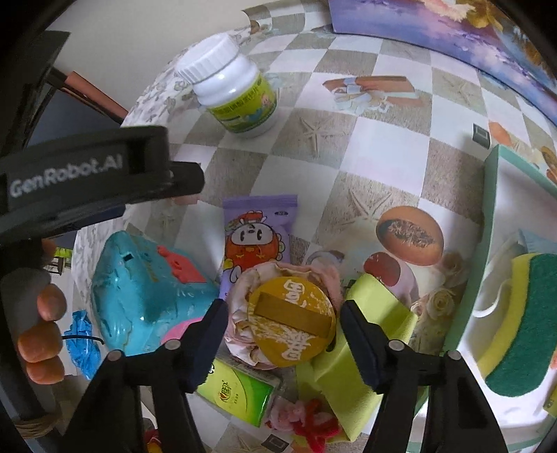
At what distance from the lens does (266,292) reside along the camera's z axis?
4.56 inches

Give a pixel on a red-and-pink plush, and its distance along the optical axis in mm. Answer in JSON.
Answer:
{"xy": [306, 422], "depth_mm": 112}

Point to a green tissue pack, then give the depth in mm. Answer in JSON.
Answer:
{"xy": [240, 390], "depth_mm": 129}

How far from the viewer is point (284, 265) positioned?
13.2 centimetres

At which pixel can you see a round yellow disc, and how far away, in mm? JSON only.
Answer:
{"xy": [292, 321], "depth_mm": 109}

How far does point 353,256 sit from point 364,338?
0.073 meters

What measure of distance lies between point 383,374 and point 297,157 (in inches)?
6.47

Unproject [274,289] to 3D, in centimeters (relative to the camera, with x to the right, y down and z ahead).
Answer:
(-0.4, 2.4, 11.7)

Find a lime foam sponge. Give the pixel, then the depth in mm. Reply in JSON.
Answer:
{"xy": [383, 296], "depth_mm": 126}

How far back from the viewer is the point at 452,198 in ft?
0.393

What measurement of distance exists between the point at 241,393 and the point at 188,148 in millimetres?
259

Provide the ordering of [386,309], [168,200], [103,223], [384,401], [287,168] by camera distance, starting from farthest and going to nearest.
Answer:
[103,223] → [168,200] → [287,168] → [386,309] → [384,401]

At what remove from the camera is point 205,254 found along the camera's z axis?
0.186m

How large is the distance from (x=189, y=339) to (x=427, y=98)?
258 mm

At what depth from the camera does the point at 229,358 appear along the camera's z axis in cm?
15.0

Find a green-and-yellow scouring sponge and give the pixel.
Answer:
(515,331)

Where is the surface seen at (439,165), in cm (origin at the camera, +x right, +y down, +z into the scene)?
(12.3, -6.3, 12.6)

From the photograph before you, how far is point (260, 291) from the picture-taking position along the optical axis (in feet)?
0.380

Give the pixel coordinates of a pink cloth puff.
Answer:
(244, 296)

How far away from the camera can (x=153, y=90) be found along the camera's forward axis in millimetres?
337

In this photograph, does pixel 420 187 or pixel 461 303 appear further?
pixel 420 187

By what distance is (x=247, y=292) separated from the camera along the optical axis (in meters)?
0.126

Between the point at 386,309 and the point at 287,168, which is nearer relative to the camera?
the point at 386,309
